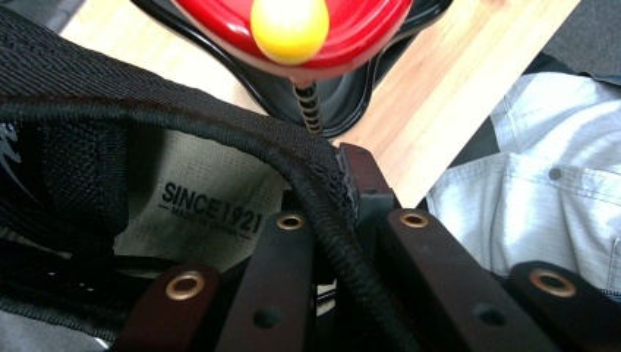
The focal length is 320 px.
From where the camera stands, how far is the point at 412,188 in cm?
45.0

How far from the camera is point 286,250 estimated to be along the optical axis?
0.072 metres

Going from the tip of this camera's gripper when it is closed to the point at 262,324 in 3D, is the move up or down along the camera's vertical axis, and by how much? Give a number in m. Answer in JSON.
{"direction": "down", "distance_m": 0.030}

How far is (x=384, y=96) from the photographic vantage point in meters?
0.459

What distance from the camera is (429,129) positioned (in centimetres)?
45.3

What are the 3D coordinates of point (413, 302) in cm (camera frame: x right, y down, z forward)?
(2.1, 2.6, 6.5)

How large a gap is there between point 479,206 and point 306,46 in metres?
0.458

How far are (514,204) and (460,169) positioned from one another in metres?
0.099

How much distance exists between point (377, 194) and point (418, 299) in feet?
0.099

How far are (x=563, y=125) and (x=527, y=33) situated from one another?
0.142 meters

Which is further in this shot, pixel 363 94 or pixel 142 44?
pixel 142 44

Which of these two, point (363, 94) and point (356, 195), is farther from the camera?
point (363, 94)

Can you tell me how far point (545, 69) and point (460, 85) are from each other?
0.205 metres

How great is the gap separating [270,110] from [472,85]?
0.994ft

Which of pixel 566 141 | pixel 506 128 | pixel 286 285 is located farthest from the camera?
pixel 506 128

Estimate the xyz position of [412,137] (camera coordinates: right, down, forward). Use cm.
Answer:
(14.5, -5.6, 45.4)

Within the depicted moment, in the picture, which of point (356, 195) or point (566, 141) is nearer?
point (356, 195)

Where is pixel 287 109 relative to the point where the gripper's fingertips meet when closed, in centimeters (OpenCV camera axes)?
(-2.9, -6.7, 23.4)

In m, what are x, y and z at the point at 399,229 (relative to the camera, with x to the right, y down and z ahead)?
(0.021, 0.013, 0.076)

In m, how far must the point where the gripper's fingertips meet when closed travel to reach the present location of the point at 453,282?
0.059

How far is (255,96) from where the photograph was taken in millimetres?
326

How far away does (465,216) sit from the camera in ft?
1.627

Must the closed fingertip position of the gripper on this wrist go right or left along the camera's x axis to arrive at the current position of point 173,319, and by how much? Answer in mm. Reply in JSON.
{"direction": "left", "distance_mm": 28}

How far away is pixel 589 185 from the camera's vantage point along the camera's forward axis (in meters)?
0.381

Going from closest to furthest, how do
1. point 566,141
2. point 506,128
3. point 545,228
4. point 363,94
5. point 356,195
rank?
point 356,195 → point 363,94 → point 545,228 → point 566,141 → point 506,128

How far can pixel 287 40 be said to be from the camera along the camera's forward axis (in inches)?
4.83

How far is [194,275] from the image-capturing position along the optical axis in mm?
65
